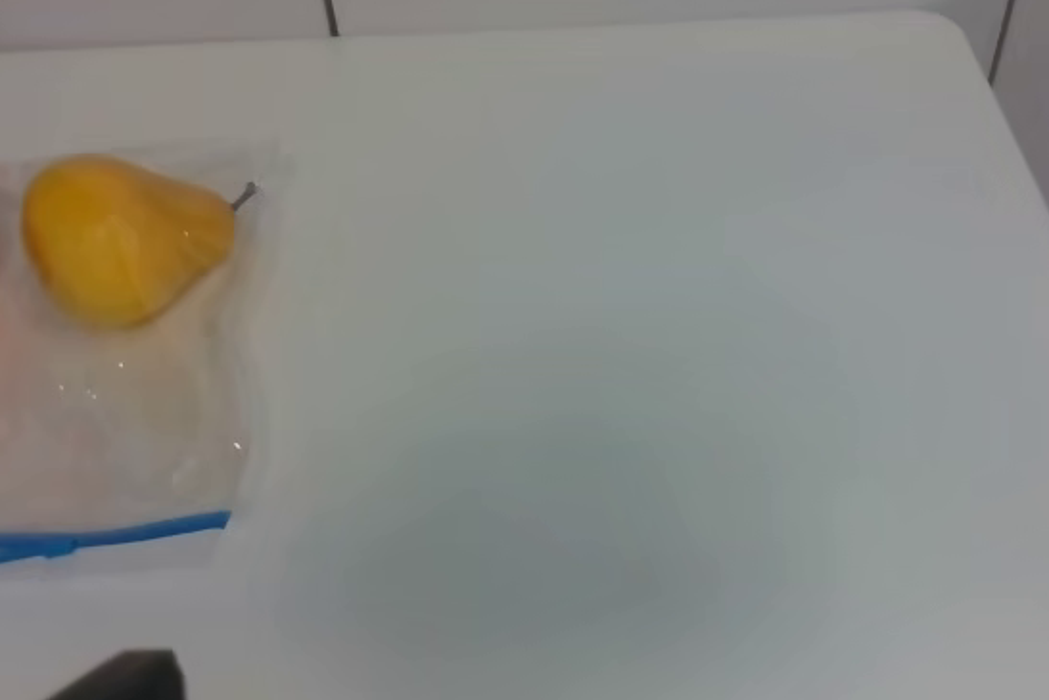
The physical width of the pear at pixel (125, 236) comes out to 3.1 in.
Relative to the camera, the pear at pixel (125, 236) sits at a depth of 18.2 in.
